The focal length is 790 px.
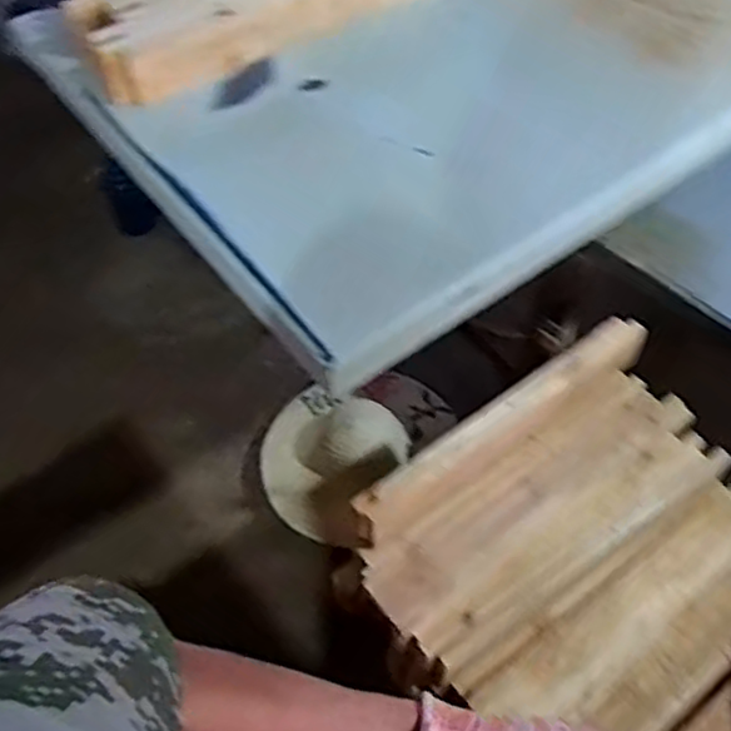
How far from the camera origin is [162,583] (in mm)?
1612

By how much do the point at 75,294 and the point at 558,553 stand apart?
4.609 ft

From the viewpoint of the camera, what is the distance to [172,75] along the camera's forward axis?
1.023 m

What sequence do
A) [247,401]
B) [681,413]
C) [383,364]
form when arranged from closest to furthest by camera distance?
[383,364] → [681,413] → [247,401]

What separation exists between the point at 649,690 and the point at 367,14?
0.973 meters

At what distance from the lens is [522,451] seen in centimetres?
109.7

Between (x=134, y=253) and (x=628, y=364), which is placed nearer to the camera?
(x=628, y=364)

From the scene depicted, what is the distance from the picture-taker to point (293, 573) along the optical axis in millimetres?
1637

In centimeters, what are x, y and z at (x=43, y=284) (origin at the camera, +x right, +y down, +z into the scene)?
(-79.7, -20.1, 195.5)

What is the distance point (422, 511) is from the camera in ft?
3.356

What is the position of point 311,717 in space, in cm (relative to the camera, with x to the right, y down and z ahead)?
(-3.0, 19.2, 43.9)

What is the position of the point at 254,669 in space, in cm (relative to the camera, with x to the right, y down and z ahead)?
(-6.1, 16.7, 44.2)

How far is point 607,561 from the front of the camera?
1068mm

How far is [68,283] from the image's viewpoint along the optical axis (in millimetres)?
1952

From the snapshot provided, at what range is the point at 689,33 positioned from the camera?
1106 millimetres

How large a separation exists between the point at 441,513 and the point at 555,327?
29.3 centimetres

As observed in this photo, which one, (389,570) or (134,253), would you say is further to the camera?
(134,253)

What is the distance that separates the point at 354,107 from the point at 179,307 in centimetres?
102.6

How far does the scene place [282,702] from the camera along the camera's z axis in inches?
17.20

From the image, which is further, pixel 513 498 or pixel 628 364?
pixel 628 364

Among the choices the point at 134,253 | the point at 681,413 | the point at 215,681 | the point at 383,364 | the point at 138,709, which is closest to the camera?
the point at 138,709

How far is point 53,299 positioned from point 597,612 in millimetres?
1464

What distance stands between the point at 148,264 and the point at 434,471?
4.118 ft
